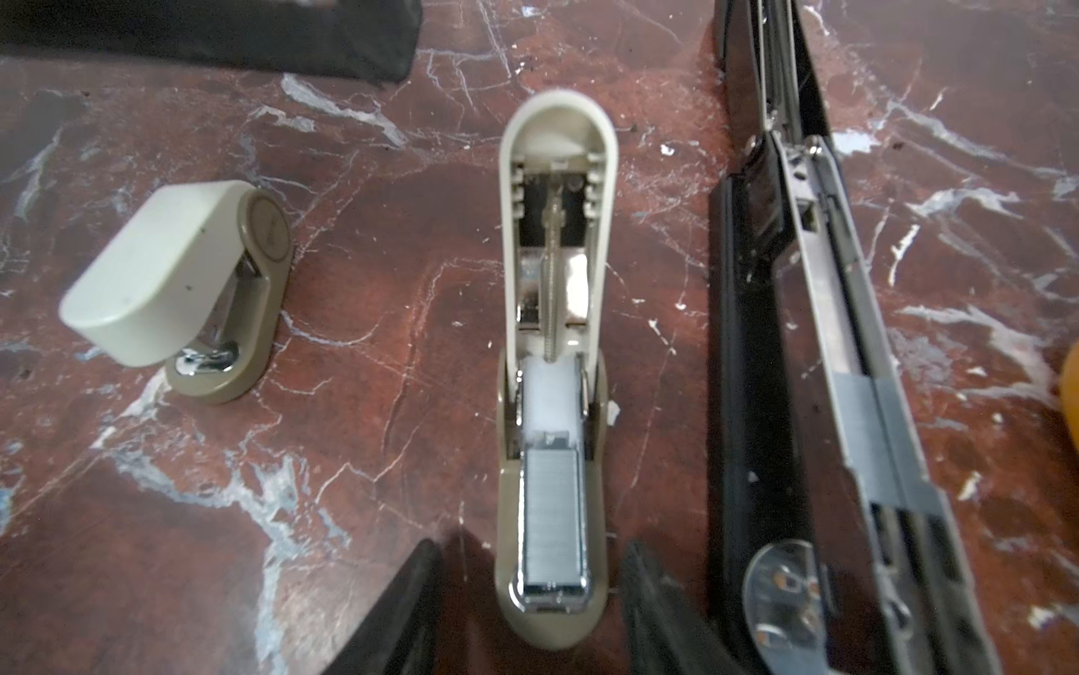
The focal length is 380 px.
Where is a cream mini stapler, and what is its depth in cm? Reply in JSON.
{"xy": [560, 144], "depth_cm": 7.0}
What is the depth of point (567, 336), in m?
0.097
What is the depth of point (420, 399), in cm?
11.9
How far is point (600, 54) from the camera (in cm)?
19.4
